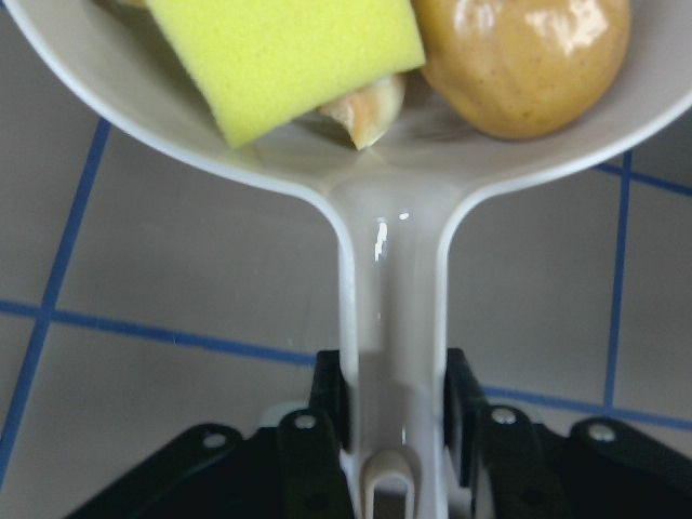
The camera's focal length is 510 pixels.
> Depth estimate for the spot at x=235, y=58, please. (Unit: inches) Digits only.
5.6
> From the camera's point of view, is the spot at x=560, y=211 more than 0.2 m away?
yes
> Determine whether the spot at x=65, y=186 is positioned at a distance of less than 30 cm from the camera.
no
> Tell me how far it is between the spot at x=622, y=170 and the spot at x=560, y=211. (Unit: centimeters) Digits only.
8.4
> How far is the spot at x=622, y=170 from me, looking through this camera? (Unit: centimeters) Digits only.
49.7
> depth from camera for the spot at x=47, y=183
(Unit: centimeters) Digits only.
38.2
